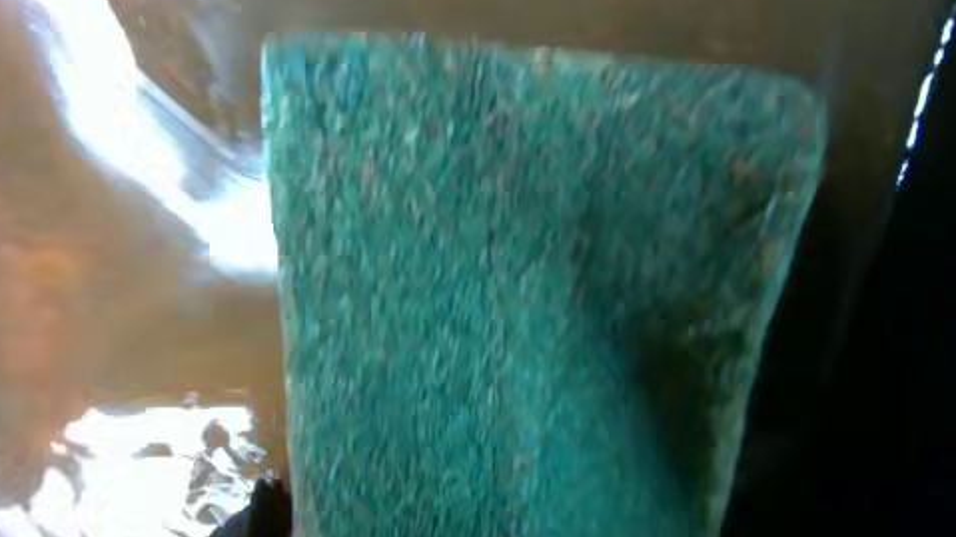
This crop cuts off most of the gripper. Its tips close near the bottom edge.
- Give me the fingertip distance to the green sponge. Answer in centimetres.
- 3.9 cm.
